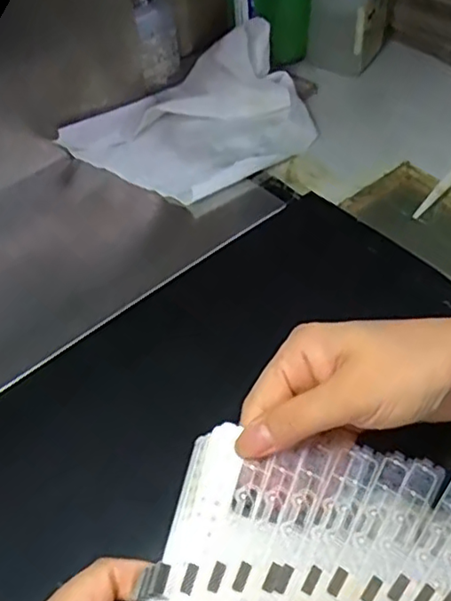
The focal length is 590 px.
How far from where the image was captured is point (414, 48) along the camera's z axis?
0.561 metres

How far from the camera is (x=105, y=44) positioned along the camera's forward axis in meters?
0.462

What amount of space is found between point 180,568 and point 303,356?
0.353 feet

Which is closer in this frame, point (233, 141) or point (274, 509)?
point (274, 509)

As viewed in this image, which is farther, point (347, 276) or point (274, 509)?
point (347, 276)

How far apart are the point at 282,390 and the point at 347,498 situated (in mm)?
57

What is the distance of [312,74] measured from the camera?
552mm

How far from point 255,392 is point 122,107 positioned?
0.327 m

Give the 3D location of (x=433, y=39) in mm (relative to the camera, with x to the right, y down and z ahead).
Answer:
(186, -233, 544)

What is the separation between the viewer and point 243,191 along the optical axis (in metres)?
0.453

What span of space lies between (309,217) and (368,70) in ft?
0.680

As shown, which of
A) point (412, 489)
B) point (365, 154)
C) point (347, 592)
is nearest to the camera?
point (347, 592)

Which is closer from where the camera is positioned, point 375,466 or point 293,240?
point 375,466

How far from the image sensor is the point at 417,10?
0.539 metres

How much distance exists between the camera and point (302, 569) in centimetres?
25.0

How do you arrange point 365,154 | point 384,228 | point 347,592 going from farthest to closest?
1. point 365,154
2. point 384,228
3. point 347,592

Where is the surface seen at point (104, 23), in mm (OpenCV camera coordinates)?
(-91, -207, 452)

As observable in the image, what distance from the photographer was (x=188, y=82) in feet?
1.730

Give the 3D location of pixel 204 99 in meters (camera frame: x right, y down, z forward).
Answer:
(-0.018, -0.168, 0.506)

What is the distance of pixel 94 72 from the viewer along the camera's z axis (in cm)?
47.0

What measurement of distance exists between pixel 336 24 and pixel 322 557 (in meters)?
0.449

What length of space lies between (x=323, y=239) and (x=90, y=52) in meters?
0.228

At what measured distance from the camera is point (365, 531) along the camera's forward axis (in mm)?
262
